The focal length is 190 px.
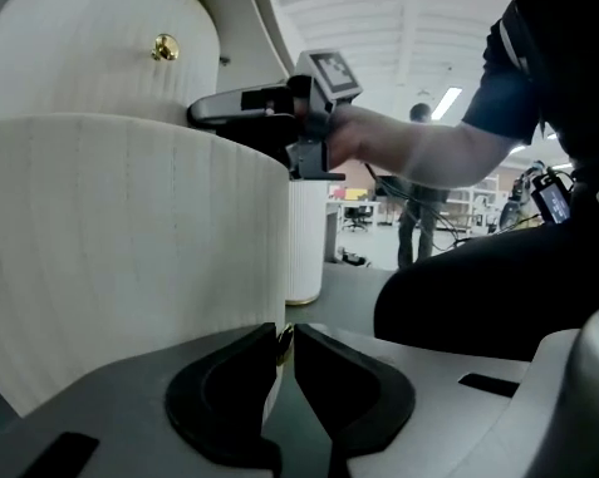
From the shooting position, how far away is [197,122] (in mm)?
154

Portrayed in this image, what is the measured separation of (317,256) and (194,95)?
2.370 ft

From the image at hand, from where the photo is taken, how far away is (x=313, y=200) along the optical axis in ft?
2.419

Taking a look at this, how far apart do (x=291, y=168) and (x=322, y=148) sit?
0.041 m

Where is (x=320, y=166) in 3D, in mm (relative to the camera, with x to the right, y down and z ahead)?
(24, -80, 201)

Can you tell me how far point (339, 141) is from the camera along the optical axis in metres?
0.204

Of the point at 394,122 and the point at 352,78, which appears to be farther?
the point at 394,122

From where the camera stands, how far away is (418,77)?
207.7 cm

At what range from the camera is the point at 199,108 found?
0.484 feet

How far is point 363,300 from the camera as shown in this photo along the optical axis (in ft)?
2.892

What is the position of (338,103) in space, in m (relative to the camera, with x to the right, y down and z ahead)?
(0.047, -0.153, 0.187)

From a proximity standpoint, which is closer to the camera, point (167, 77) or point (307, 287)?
point (167, 77)

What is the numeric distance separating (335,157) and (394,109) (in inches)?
160.45

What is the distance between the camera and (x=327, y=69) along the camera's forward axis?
6.30 inches

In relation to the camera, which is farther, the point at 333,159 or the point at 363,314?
the point at 363,314

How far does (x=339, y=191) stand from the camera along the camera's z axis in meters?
4.303

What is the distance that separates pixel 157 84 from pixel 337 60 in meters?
0.188

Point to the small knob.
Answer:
(279, 340)
